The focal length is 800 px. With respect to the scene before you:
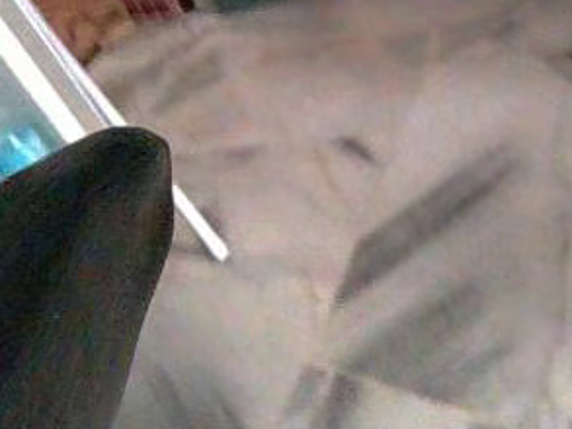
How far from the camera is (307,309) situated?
116.8 centimetres

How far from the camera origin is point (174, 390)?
1.167 meters

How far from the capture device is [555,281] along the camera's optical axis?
3.342ft

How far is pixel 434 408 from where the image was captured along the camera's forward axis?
3.202 ft

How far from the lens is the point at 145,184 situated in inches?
3.60

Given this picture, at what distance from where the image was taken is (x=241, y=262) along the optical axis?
4.239 feet

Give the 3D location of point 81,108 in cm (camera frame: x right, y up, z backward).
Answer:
(-23.4, 12.5, -95.1)

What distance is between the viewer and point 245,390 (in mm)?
1113

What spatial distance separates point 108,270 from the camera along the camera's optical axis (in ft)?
0.266

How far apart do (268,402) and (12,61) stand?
1.766 feet

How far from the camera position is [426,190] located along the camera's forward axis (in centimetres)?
123.2

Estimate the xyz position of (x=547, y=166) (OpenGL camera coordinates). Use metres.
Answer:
(0.391, 0.070, -1.160)

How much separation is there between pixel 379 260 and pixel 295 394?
22.8cm

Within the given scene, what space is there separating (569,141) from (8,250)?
1.201 meters

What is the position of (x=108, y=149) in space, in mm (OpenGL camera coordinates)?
(-19, 7, -90)
